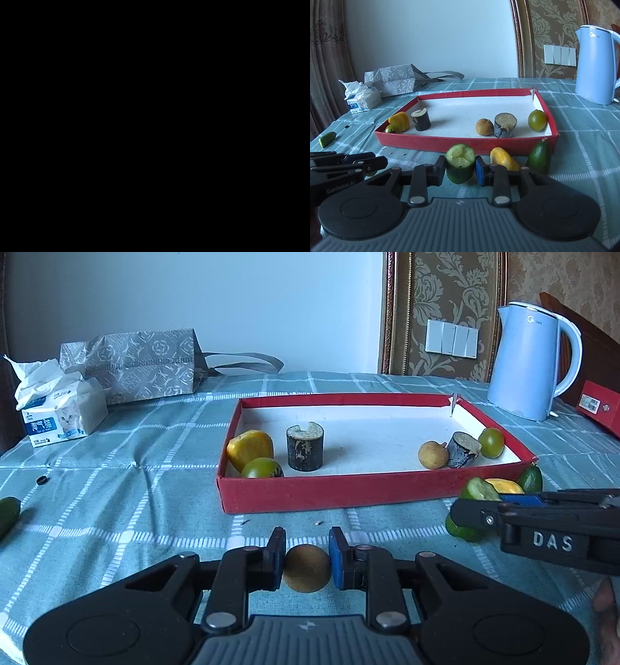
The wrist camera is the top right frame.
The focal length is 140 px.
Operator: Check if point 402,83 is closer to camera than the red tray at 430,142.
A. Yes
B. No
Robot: B.
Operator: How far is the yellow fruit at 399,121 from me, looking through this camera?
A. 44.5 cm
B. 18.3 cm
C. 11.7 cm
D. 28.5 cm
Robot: D.
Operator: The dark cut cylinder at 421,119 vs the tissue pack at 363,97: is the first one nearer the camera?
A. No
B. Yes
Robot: B.
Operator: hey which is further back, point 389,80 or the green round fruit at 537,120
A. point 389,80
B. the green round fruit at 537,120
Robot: A.
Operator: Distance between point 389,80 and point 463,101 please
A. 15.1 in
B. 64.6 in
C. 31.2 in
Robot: A.
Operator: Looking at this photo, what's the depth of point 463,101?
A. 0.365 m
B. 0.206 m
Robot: A.
